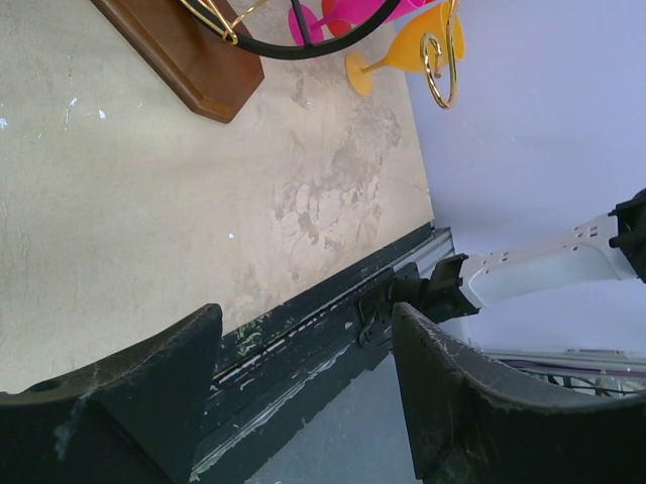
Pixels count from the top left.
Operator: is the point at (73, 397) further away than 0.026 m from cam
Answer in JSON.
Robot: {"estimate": true}
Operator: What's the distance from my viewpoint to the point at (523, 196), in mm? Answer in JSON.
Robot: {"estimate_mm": 761}
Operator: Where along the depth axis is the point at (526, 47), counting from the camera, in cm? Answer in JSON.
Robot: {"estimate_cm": 68.6}
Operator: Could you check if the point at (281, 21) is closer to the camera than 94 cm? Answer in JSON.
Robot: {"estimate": true}
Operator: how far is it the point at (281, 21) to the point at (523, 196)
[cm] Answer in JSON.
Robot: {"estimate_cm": 54.5}
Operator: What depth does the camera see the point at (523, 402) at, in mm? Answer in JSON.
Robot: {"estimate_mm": 55}
